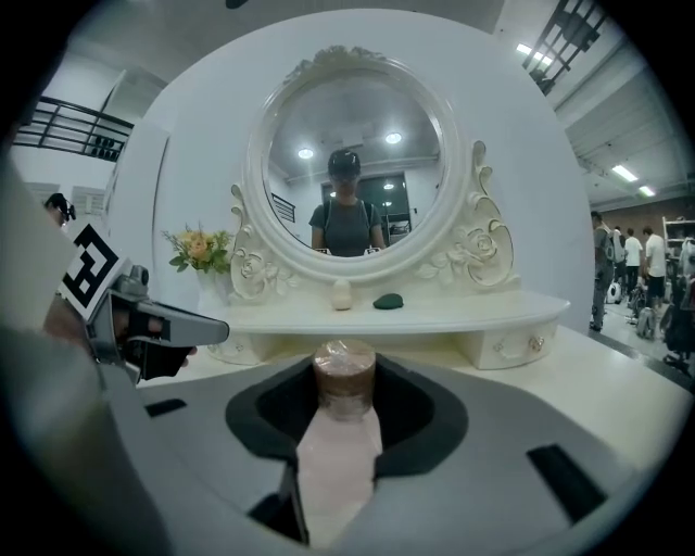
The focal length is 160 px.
<question>Please tell me the depth of the surface at (346, 263) as seen from the camera. Answer in cm. Leave out the unit.</question>
<answer>31.2</answer>
<question>In this image, is the surface at (327, 283) over 18 centimetres away from the camera? True or false?</question>
<answer>true</answer>
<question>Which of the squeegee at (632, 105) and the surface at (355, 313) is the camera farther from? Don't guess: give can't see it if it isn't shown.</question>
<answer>can't see it</answer>
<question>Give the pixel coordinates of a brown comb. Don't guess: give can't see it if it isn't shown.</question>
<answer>can't see it</answer>
<question>Is the surface at (376, 345) or the small container at (343, 383) the nearer one? Don't guess: give can't see it if it isn't shown.</question>
<answer>small container at (343, 383)</answer>
